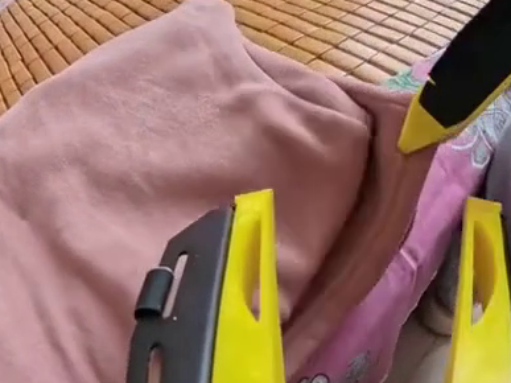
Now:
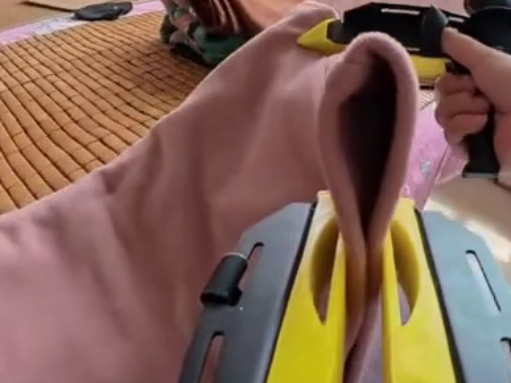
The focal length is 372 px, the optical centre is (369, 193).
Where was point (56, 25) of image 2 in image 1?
out of view
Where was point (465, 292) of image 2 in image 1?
moved
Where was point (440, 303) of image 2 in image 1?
moved
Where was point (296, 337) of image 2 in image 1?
moved
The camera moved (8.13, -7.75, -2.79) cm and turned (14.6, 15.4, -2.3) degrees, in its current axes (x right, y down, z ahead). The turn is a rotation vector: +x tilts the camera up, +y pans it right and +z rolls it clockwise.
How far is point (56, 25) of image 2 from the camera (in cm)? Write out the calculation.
Match in image 1: out of view, so can't triangulate
Depth by eye ≈ 72.0 cm
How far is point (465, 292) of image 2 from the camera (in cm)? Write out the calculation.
Match in image 1: it moved, so can't triangulate
Depth by eye ≈ 8.5 cm
